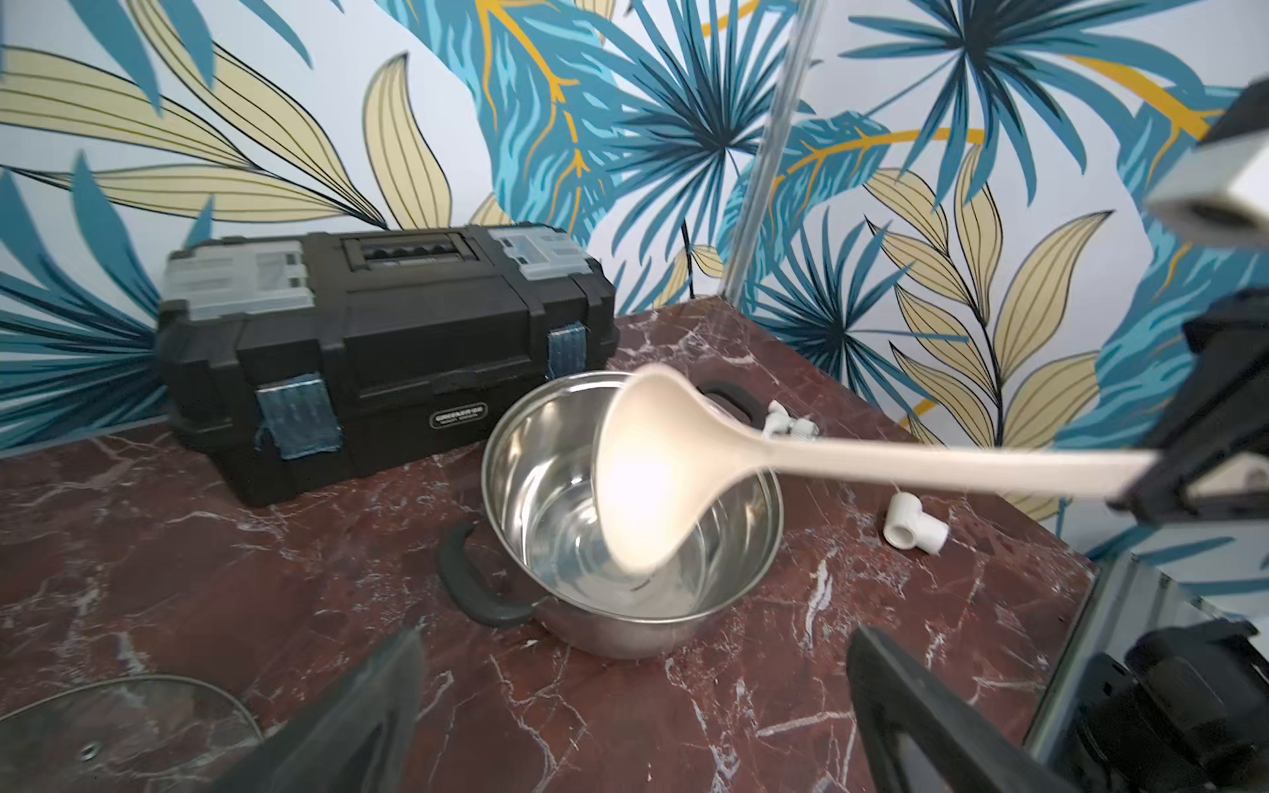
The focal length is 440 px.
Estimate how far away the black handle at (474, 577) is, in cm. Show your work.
Physical size ≈ 7.3 cm
Edge pixels: (444, 538), (511, 626)
Size in the image = √((511 − 444)² + (626 − 538)²) = 111 px
Depth = focal length × physical size ÷ size in the image = 440 × 7.3 ÷ 111 = 28.9 cm
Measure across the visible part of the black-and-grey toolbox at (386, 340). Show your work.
Physical size ≈ 23.9 cm
Edge pixels: (380, 233), (393, 466)
Size in the image = √((393 − 380)² + (466 − 233)²) = 233 px
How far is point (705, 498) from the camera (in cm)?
22.9
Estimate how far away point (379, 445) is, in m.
0.456
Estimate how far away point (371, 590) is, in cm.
39.1
